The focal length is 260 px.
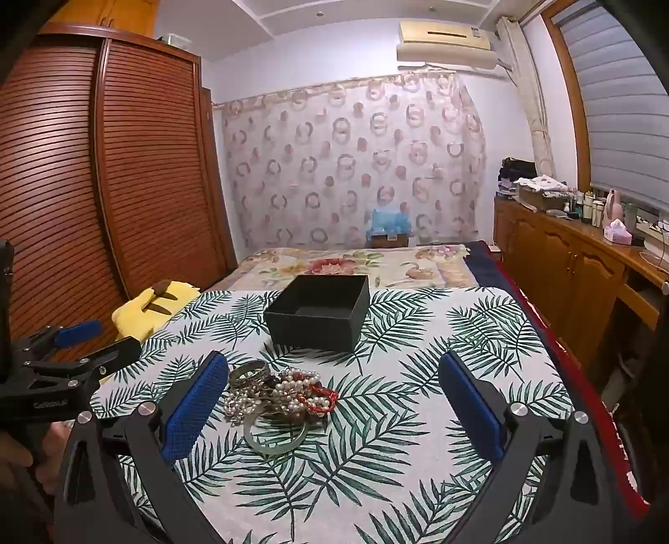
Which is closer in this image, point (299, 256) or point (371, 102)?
point (299, 256)

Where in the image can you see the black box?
(319, 312)

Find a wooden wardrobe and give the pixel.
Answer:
[104,168]

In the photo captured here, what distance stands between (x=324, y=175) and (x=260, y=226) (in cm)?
78.5

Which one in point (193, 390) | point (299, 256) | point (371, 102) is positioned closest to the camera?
point (193, 390)

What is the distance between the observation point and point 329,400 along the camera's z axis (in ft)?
0.83

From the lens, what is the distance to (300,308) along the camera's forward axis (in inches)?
18.16

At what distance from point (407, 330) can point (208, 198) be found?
1367 mm

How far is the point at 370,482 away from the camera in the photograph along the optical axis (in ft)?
0.57

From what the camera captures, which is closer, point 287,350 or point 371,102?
point 287,350

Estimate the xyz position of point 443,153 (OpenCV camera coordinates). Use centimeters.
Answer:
(91.7, -106.8, 180.8)

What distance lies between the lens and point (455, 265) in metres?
1.23

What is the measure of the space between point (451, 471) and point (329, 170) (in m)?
2.21

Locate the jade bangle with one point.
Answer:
(275, 440)

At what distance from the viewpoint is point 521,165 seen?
1.51m

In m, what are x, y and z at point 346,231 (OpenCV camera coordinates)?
(0.116, -0.455, 2.260)

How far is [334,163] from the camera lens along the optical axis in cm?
202.8

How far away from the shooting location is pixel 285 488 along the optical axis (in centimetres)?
17.2

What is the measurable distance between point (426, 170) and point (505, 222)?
31.62 inches

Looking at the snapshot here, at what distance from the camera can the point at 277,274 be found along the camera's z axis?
1351 mm
